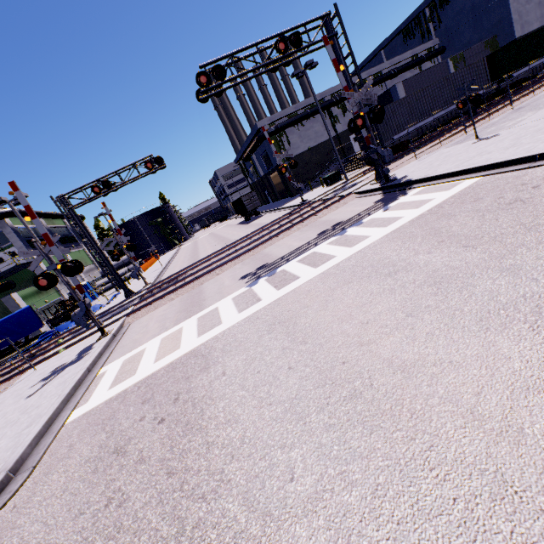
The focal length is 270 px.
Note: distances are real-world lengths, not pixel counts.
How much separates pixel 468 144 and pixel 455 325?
14.7 meters

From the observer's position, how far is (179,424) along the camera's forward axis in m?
4.79

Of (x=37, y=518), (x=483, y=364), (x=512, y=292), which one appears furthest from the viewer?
(x=37, y=518)

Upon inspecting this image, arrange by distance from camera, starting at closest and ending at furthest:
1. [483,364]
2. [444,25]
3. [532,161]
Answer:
[483,364] → [532,161] → [444,25]

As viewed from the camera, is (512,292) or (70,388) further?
(70,388)

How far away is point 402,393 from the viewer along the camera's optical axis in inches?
131

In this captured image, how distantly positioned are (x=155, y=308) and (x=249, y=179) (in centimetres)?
4679

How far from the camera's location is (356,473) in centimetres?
276

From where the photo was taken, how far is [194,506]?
326cm

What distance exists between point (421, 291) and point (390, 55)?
61.0m

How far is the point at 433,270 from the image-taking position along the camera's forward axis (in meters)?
5.45

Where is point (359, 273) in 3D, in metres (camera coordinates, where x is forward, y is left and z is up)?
(6.93, -2.22, -0.03)

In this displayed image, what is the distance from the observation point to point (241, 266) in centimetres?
1419

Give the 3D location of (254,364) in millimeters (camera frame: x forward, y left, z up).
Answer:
(5410, 347, -1834)

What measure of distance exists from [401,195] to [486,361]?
34.5 feet

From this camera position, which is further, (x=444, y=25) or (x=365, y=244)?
(x=444, y=25)

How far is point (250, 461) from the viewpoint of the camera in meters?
3.45

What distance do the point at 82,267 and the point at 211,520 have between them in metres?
12.9

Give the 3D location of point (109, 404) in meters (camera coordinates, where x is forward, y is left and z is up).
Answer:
(6.82, 4.08, -3.31)

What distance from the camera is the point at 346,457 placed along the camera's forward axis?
9.67 ft

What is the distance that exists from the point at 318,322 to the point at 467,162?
10.1 metres

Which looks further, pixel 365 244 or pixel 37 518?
pixel 365 244

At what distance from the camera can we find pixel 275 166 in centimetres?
4012
